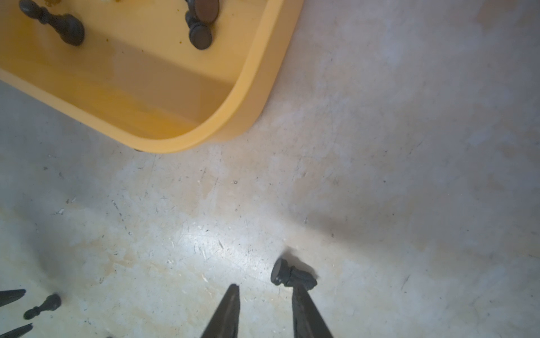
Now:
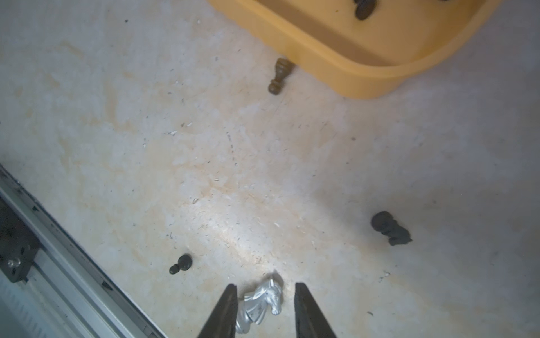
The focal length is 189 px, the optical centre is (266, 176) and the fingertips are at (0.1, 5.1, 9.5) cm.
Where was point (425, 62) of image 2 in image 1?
[221, 116]
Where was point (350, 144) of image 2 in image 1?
[234, 189]
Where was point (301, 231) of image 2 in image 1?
[209, 293]
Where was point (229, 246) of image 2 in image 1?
[146, 322]
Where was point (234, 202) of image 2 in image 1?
[139, 274]
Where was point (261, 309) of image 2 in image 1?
out of view
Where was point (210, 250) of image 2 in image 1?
[129, 329]
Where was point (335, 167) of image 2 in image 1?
[225, 216]
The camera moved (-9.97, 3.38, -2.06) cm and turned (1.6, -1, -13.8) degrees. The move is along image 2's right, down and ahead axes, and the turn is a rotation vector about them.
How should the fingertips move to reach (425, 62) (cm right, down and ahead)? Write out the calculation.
In image 1: (221, 116)
Lens distortion: small
Without the rotation = (221, 116) rotated by (-1.6, 1, 13.8) degrees = (240, 113)
Disparity in x = 240 - 425 = -185 px
Pixels from centre = 240 - 266 = -26 px
Depth = (focal length * move right - pixels from centre * move ahead) / disparity = (189 * (-9.97) - (-26) * (-2.06)) / (-185) = (-1884.33 - 53.56) / (-185) = -1937.89 / (-185) = 10.5 cm
Right of the camera ~ 8.9 cm
Down from the camera ~ -6.0 cm
Offset = (right, down, depth) - fingertips = (8.9, -6.0, 10.5) - (0.1, 5.1, 9.5) = (8.8, -11.1, 1.0) cm
Would the fingertips close on that exact spot? no
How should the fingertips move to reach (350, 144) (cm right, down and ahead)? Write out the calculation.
In image 1: (234, 189)
Lens distortion: small
Without the rotation = (234, 189) rotated by (-1.6, 1, 13.8) degrees = (234, 187)
Disparity in x = 234 - 350 = -116 px
Pixels from centre = 234 - 266 = -32 px
Depth = (focal length * move right - pixels from centre * move ahead) / disparity = (189 * (-9.97) - (-32) * (-2.06)) / (-116) = (-1884.33 - 65.92) / (-116) = -1950.25 / (-116) = 16.8 cm
Right of the camera ~ 7.4 cm
Down from the camera ~ -2.7 cm
Offset = (right, down, depth) - fingertips = (7.4, -2.7, 16.8) - (0.1, 5.1, 9.5) = (7.3, -7.8, 7.3) cm
Would the fingertips close on that exact spot? no
